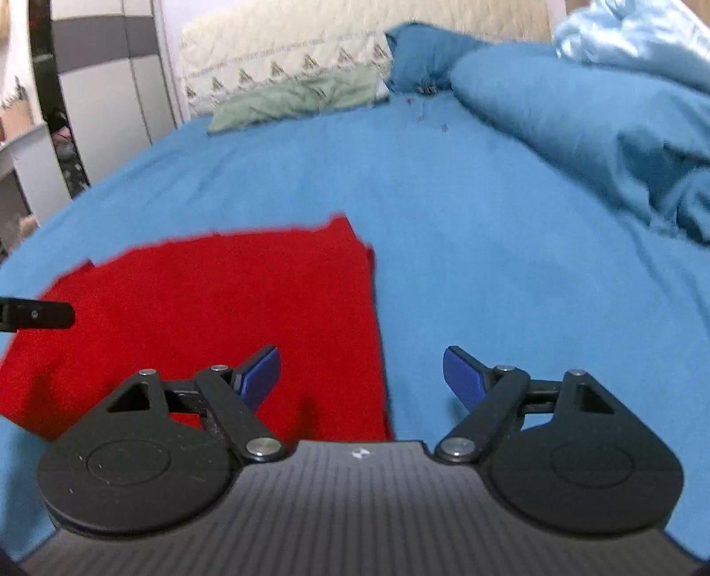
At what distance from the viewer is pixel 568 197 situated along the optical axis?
33.1 cm

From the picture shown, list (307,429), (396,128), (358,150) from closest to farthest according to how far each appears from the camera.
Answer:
1. (307,429)
2. (358,150)
3. (396,128)

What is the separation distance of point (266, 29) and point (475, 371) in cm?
158.9

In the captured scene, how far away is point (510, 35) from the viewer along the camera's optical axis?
3.424 feet

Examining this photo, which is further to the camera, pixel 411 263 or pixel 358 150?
pixel 358 150

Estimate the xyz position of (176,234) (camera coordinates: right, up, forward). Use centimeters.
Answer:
(-25.3, 5.1, 39.4)

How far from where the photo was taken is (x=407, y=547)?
0.033 m

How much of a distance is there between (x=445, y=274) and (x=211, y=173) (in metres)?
0.554

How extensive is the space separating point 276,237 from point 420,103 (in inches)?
32.54

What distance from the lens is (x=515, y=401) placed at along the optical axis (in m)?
0.071

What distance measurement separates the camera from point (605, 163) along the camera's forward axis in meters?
0.277

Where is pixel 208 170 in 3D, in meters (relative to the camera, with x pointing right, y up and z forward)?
(-0.329, 0.217, 0.625)

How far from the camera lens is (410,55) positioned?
1.067 metres

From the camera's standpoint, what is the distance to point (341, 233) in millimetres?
322

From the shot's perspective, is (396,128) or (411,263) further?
(396,128)

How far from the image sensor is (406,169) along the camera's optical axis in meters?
0.461

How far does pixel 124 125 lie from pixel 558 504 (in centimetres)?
162.3

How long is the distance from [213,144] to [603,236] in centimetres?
96.1

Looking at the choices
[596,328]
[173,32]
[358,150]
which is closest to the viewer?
[596,328]

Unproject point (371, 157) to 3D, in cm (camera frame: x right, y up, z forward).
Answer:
(1.6, 19.1, 52.4)

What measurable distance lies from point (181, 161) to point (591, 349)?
0.916m

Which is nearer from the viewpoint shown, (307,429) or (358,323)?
(307,429)

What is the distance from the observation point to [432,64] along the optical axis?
103.7 cm
